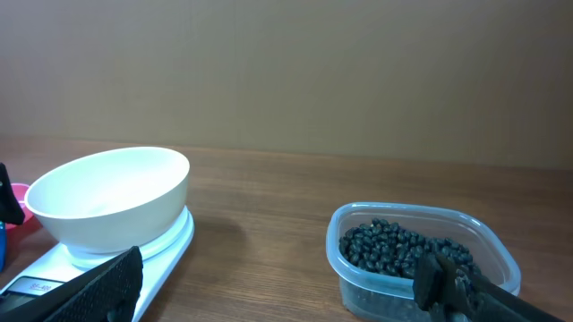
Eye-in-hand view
Q: Robot, how far forward along the tool axis is the white bowl at (106, 201) from your fingertips? Give it in millimeters.
A: Approximately 256mm.
Q: Looking at this frame, should the TCP go left to align with the white bowl at (106, 201)?
A: yes
Q: Would a 390mm advance of the TCP along its approach vector fall short of the white scale at (63, 264)?
A: no
Q: Is the target, the white scale at (63, 264), left or right of where the fingers are?
A: Left, no doubt.
